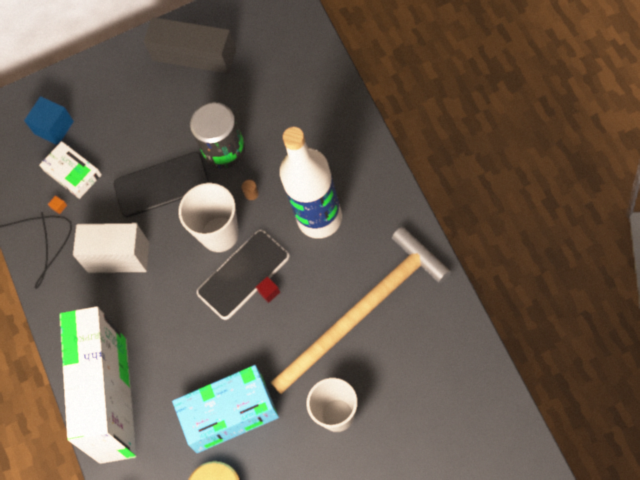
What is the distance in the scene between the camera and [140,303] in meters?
2.09

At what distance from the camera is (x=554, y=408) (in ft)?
8.60

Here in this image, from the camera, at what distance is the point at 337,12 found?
305.6cm

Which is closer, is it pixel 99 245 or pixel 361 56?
pixel 99 245

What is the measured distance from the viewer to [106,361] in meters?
1.91

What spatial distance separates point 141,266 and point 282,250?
237 mm

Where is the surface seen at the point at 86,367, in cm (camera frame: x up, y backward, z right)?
(-19.2, -188.1, -35.1)

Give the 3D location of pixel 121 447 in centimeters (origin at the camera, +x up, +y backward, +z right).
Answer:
(-31.9, -192.4, -30.5)

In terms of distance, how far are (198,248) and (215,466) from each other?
384 mm

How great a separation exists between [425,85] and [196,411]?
1.27 meters

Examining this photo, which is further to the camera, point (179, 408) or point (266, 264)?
point (266, 264)

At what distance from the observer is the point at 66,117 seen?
86.99 inches

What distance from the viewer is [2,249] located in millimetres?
2160

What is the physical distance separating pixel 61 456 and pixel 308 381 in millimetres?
935

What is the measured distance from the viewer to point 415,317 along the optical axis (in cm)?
201.8

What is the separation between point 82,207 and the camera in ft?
7.12
